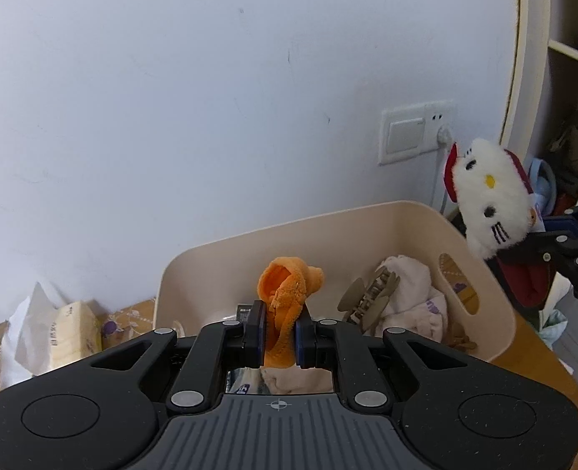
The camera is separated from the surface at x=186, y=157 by 32 centimeters.
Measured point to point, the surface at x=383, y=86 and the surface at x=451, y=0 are 20 centimeters apart.
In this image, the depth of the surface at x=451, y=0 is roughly 32 centimeters.
